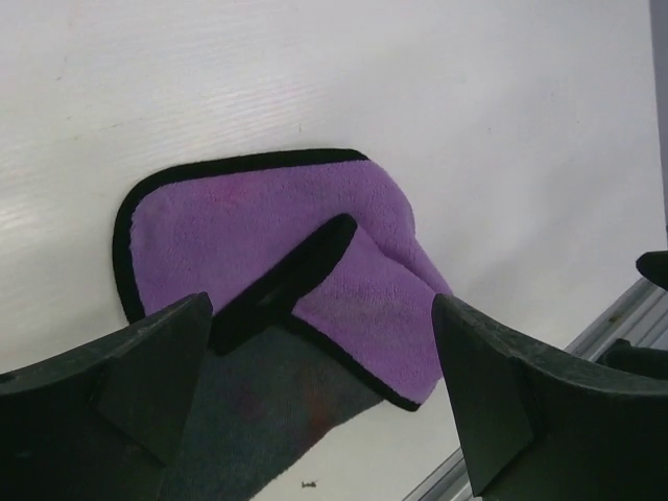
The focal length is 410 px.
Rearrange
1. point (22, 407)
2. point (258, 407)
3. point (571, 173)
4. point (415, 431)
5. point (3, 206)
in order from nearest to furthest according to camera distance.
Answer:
point (22, 407)
point (3, 206)
point (258, 407)
point (415, 431)
point (571, 173)

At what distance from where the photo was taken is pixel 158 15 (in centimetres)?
19.5

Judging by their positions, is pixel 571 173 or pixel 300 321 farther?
pixel 571 173

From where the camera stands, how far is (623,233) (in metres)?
0.455

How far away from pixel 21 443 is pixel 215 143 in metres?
0.178

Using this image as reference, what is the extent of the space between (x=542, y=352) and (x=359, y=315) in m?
0.159

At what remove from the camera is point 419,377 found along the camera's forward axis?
0.879ft

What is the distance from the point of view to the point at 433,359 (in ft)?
0.865

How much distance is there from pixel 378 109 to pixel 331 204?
0.249 feet

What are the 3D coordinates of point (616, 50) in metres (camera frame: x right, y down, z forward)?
(0.283, -0.208, 0.409)

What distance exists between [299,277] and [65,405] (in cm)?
16.6

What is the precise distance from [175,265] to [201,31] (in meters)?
0.120

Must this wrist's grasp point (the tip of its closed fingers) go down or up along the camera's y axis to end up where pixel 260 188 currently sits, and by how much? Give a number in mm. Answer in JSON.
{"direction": "up", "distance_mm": 54}

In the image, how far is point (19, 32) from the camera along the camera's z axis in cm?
16.9

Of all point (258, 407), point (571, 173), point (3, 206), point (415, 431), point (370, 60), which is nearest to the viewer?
point (3, 206)

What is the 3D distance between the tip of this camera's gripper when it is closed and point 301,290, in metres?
0.086

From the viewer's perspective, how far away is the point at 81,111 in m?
0.183

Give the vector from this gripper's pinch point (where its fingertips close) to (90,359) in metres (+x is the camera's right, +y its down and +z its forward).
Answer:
(-0.047, 0.006, -0.063)

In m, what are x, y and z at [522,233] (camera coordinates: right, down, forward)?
(0.163, -0.020, 0.358)

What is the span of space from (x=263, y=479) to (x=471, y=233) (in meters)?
0.227

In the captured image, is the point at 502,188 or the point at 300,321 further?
the point at 502,188

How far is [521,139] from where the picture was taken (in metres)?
0.345

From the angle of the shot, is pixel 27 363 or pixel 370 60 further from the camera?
pixel 370 60

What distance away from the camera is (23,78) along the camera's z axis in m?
0.171

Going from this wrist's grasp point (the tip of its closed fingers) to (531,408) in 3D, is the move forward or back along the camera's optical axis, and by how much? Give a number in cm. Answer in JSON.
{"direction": "back", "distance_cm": 7.3}

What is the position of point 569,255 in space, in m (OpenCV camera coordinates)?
(0.230, -0.001, 0.401)

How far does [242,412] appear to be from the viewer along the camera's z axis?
0.732 ft
